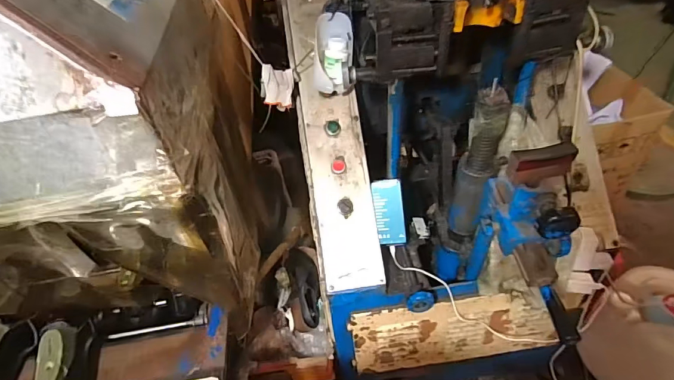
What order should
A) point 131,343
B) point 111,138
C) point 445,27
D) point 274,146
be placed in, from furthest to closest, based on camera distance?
point 274,146
point 131,343
point 445,27
point 111,138

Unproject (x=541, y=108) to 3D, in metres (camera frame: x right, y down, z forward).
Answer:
(0.470, -0.187, 0.939)

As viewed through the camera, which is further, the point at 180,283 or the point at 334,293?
the point at 334,293

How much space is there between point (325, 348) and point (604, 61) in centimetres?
119.9

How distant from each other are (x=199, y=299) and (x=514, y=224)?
1.908 feet

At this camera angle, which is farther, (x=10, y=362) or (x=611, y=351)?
(x=611, y=351)

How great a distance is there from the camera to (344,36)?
33.74 inches

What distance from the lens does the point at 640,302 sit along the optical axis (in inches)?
42.62

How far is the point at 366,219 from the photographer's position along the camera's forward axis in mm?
890

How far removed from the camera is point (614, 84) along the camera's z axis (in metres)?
1.262

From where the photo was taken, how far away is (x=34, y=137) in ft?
1.457

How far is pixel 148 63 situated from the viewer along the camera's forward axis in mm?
490

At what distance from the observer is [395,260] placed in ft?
3.122

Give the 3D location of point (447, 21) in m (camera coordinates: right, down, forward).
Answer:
(0.179, -0.275, 0.665)

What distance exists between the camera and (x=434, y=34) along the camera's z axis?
2.230 ft

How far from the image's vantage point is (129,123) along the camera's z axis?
1.498ft

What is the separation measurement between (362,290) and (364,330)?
148 mm

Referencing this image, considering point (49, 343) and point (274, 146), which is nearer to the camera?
point (49, 343)

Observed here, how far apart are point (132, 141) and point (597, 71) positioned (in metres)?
1.370

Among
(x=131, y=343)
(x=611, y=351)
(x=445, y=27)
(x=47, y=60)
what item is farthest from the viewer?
(x=611, y=351)

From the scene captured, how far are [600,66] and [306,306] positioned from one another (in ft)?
3.816

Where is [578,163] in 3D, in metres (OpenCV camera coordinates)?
(0.548, -0.060, 0.926)

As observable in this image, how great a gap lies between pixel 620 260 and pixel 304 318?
3.264 feet
